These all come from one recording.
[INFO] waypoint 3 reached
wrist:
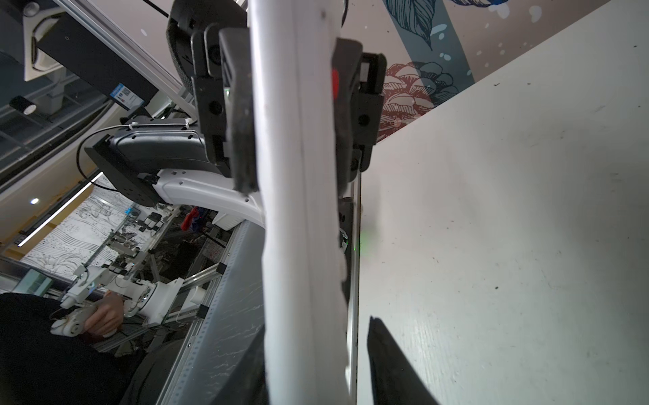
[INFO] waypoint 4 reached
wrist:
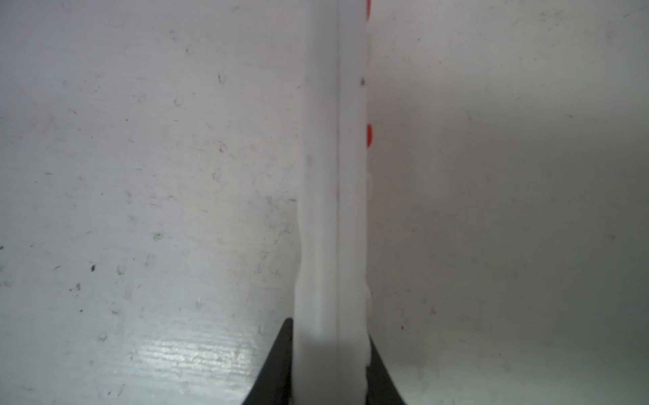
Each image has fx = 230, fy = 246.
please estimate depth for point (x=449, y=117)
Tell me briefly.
Approximately 11.9 centimeters.
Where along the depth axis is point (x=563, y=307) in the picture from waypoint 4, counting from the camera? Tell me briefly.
It's 11.5 centimeters away.
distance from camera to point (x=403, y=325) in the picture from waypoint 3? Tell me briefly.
It's about 27.4 centimeters away.
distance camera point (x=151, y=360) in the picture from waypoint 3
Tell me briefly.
Maybe 72.3 centimeters.
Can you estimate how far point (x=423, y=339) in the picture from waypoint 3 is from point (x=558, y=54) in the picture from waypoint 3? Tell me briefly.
Looks like 43.1 centimeters.
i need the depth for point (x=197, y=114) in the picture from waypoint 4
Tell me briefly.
Its depth is about 11.4 centimeters.
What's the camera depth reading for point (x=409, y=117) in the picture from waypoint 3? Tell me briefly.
56.1 centimeters or so.
